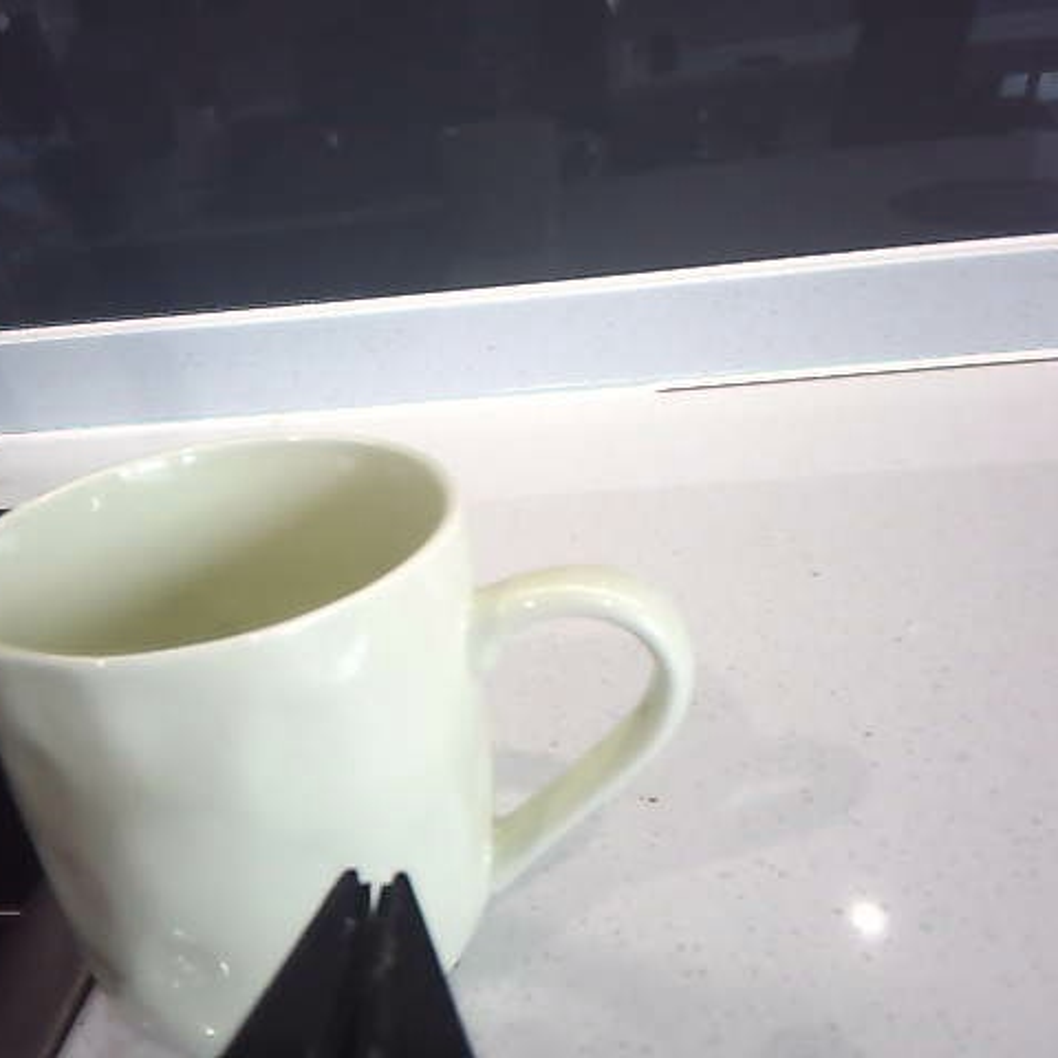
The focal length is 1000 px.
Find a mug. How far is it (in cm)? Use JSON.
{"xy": [230, 708], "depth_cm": 14.1}
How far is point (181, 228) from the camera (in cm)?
50.2
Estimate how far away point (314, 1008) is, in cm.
7.9
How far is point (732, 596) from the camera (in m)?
0.313
